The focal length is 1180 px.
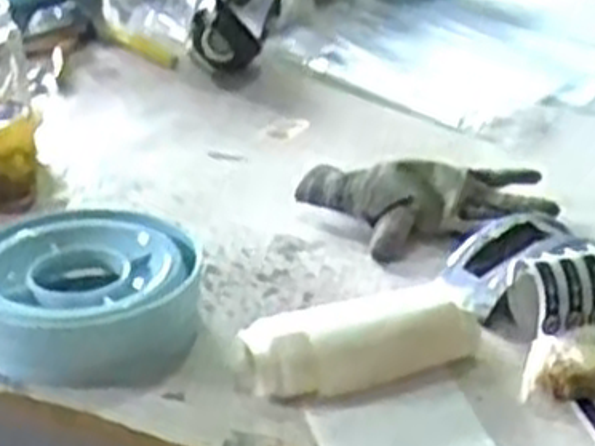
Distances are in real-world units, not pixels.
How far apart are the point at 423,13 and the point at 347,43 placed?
0.120m

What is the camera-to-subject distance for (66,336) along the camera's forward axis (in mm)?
753

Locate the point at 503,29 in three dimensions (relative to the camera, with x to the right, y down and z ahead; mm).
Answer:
(224, -211, 1281)

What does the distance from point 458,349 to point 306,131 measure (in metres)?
0.379

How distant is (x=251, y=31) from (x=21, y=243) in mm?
513

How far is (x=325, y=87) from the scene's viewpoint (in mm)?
1177

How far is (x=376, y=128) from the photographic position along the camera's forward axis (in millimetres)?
1100

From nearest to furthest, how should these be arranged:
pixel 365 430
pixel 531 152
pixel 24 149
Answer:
1. pixel 365 430
2. pixel 24 149
3. pixel 531 152

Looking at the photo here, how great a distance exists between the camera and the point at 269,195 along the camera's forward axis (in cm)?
94.8

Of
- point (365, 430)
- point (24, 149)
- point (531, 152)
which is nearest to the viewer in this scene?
point (365, 430)

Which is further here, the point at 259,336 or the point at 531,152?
the point at 531,152

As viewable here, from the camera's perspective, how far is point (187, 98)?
114.4cm

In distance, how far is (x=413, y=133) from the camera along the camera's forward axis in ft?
3.602

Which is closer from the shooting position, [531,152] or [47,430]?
[47,430]

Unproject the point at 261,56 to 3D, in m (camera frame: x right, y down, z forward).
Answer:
(-0.034, -0.163, 1.188)

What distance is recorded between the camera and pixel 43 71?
3.891ft

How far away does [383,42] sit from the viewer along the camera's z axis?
4.196 ft

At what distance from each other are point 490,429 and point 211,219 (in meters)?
0.332

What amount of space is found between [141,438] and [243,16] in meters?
0.638

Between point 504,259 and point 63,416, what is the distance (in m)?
0.310

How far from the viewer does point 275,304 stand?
0.832 meters

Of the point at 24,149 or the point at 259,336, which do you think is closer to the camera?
the point at 259,336

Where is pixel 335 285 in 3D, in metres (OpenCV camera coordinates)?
(0.027, 0.045, 0.846)
